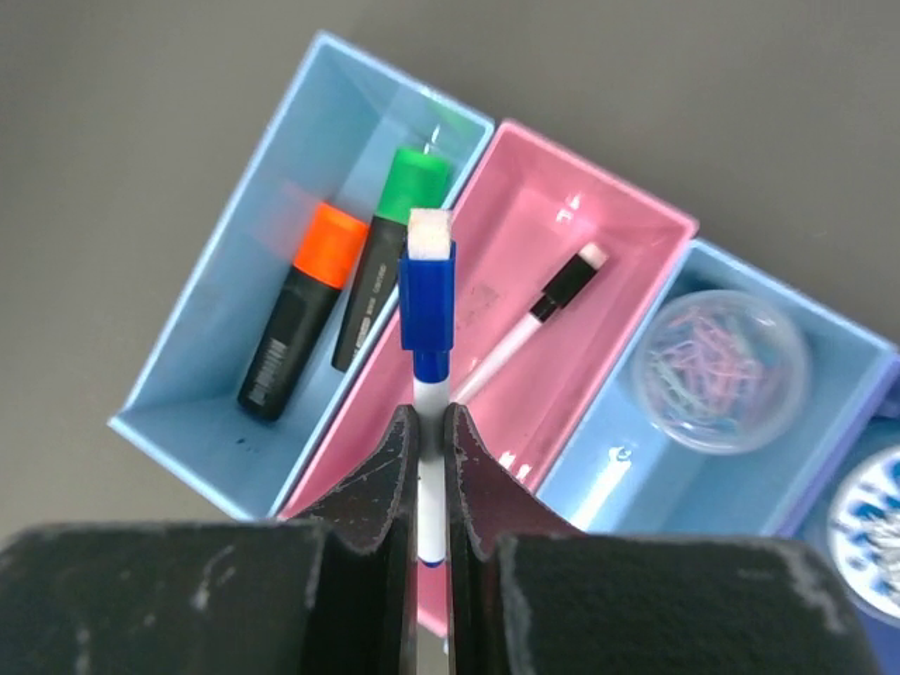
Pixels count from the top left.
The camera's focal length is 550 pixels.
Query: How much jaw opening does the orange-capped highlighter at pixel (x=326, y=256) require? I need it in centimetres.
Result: approximately 2.5 cm
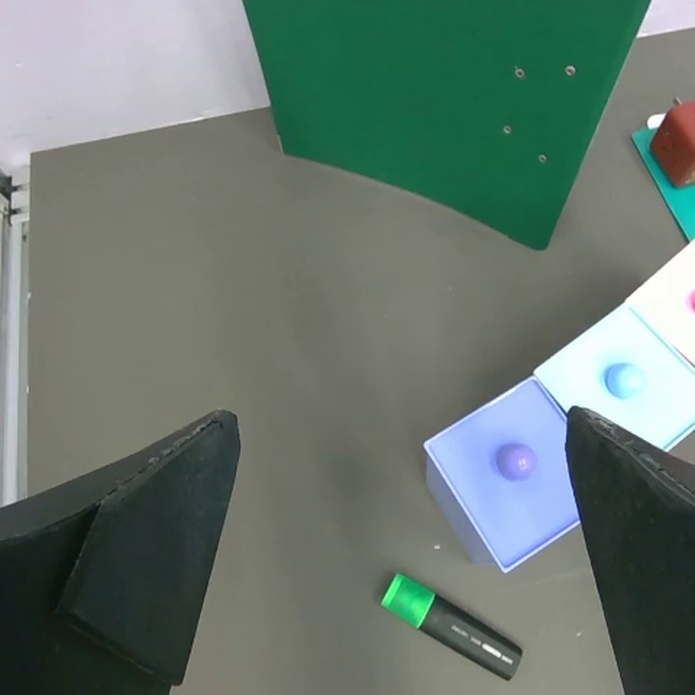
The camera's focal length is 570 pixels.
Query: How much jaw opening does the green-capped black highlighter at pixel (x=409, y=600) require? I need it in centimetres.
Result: approximately 2.6 cm
